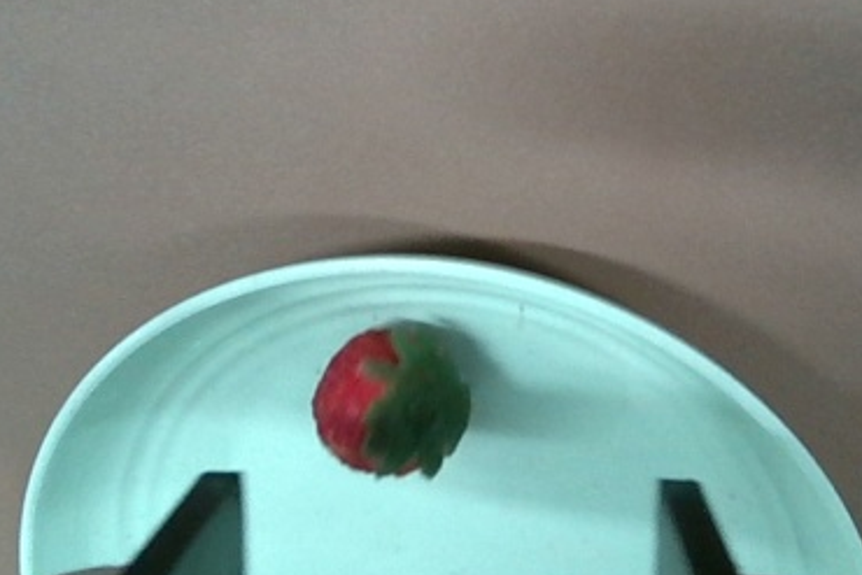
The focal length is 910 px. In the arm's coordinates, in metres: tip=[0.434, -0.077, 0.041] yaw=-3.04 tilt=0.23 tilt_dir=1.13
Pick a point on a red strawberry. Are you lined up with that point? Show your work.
Red strawberry: pixel (392, 403)
Spot straight below the gripper: (483, 425)
Error right in the image ≈ -0.014 m
Error up in the image ≈ 0.019 m
Image right, in the arm's axes = (cos(yaw), sin(yaw)) = (cos(-3.04), sin(-3.04)) = (-0.995, -0.101)
Image up, in the arm's axes = (-sin(yaw), cos(yaw)) = (0.101, -0.995)
Move = error right × image right + error up × image up = -0.014 × (-0.995, -0.101) + 0.019 × (0.101, -0.995) = (0.016, -0.017) m
Goal = tip + move = (0.434, -0.077) + (0.016, -0.017) = (0.450, -0.094) m
Distance to move = √(0.016² + (-0.017)²) = 0.023 m
Lined up (within 0.02 m)? 0.023 ≥ 0.02, so no
